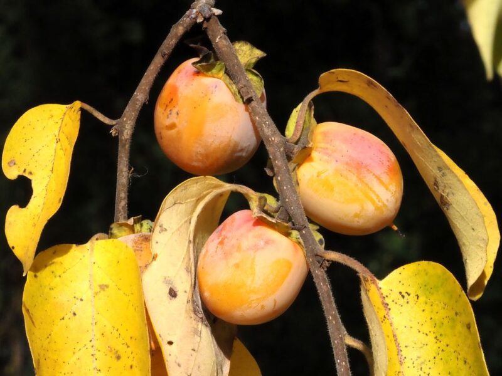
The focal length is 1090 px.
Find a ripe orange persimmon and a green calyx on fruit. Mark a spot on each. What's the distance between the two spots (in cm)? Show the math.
Ripe orange persimmon: pixel (202, 123), depth ≈ 37.8 cm
Green calyx on fruit: pixel (244, 59), depth ≈ 40.2 cm
Difference in the image plane ≈ 2.9 cm
Depth difference = 40.2 − 37.8 = 2.4 cm
Straight-line distance = √(difference in the image plane² + depth difference²) = √(2.9² + 2.4²) = 3.8 cm
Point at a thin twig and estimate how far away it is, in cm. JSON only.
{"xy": [140, 99], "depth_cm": 38.5}
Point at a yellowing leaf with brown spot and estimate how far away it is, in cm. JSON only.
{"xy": [435, 176], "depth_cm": 34.9}
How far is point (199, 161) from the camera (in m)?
0.38
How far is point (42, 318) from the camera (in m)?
0.35
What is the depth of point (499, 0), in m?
0.27
